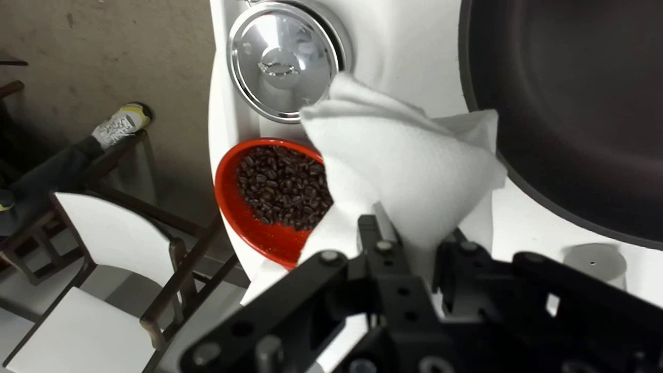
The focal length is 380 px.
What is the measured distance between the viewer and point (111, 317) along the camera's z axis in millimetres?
1425

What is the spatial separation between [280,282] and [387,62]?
0.267 m

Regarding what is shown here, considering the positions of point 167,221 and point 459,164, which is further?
point 167,221

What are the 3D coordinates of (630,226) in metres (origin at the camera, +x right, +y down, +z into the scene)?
(0.218, 0.029, 0.275)

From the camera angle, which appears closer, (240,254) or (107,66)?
(240,254)

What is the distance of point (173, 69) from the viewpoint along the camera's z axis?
4.484ft

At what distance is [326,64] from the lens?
1.014ft

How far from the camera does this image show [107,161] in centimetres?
150.5

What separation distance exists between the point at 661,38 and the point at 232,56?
311 millimetres

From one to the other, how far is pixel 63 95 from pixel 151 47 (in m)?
0.608

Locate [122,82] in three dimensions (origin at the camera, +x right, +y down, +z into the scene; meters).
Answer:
(-0.812, -0.409, 1.490)

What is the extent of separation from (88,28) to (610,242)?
66.40 inches

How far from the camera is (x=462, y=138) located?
15.5 centimetres

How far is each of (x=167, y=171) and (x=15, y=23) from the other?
0.816m

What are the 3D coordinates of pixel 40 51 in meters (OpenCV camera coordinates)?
(-1.187, -0.553, 1.559)

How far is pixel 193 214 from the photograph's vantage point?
177.4cm

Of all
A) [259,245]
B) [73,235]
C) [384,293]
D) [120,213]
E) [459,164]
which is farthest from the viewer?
[73,235]

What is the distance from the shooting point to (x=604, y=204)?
28.7 cm

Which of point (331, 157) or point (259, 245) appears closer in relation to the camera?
point (331, 157)

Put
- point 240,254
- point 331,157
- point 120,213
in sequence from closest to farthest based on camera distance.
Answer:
1. point 331,157
2. point 240,254
3. point 120,213

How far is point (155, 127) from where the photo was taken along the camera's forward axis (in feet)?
5.101

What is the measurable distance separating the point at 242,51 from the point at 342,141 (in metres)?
0.205

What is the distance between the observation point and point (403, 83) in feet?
1.099
